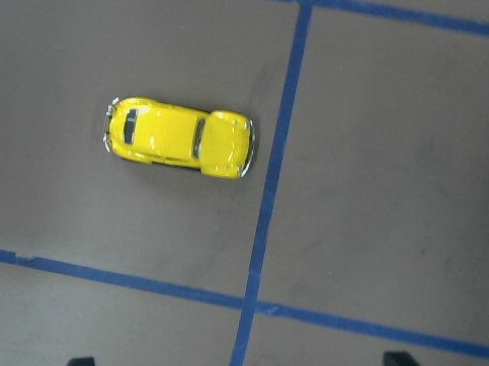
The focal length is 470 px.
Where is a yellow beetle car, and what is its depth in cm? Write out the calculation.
Position in the image: (146, 129)
Opposite edges: (104, 124), (253, 149)
Apparent size = √((253 - 104)² + (149 - 124)²) = 151 px
Real size ≈ 11.4 cm
Distance from the camera = focal length × real size / apparent size = 470 × 11.4 / 151 = 35.5 cm
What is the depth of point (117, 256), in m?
0.376
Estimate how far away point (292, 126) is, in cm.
36.5
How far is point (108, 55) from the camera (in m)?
0.368
